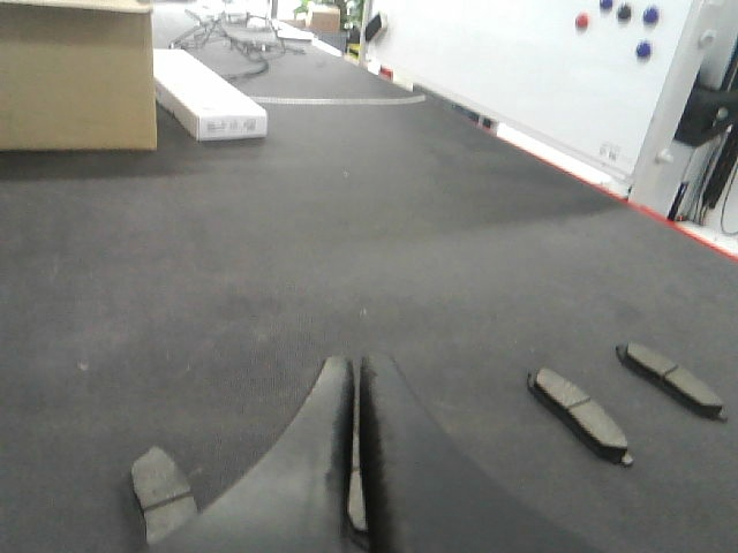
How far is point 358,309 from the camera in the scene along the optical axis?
2.077ft

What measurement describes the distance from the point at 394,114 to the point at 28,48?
2.639 feet

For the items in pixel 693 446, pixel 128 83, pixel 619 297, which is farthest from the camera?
pixel 128 83

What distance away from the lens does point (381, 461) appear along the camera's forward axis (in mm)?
84

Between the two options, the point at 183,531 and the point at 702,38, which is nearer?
the point at 183,531

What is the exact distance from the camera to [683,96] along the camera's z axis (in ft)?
3.237

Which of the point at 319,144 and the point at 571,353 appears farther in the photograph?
the point at 319,144

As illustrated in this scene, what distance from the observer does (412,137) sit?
4.083 ft

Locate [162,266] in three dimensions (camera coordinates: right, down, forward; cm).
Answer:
(-22.2, 1.5, 66.5)

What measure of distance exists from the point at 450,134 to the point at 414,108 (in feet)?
0.689

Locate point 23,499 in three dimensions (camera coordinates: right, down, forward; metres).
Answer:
(-0.222, 0.167, 0.389)

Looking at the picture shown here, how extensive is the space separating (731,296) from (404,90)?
1.093 meters

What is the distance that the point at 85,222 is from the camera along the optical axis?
73.7 cm

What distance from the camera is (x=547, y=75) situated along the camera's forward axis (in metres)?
1.234

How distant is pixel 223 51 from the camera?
6.104ft

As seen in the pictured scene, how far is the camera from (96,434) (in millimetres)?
443

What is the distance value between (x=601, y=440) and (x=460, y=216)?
1.531ft

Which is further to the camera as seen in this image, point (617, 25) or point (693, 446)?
point (617, 25)

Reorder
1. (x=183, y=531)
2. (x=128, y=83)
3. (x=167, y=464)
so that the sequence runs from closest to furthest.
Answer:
(x=183, y=531), (x=167, y=464), (x=128, y=83)

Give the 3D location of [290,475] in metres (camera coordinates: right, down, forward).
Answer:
(-0.009, 0.031, 0.081)

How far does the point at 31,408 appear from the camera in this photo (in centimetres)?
45.8

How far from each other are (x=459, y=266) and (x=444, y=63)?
3.248 ft

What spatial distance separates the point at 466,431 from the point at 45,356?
37.6 cm
